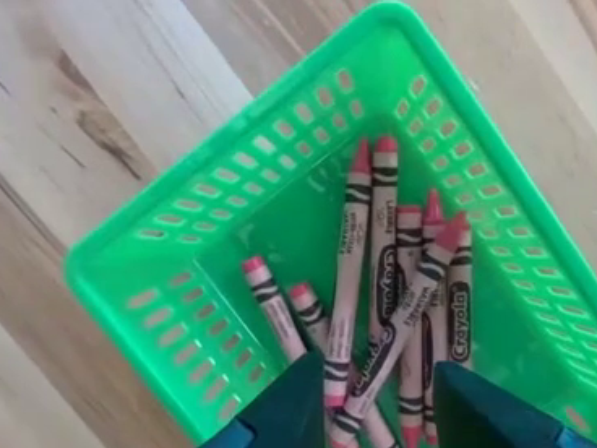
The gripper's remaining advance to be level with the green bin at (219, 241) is 8.9 cm.
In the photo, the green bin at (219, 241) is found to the left of the gripper.
